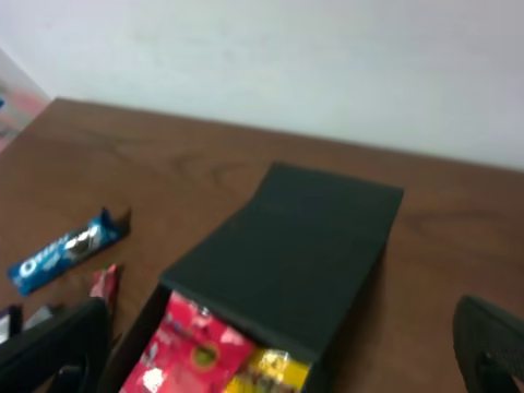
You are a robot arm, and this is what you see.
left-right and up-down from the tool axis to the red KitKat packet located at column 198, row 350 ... left by 8.1 centimetres, then down by 22.3 centimetres
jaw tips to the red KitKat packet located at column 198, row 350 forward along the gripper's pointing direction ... 18.9 centimetres
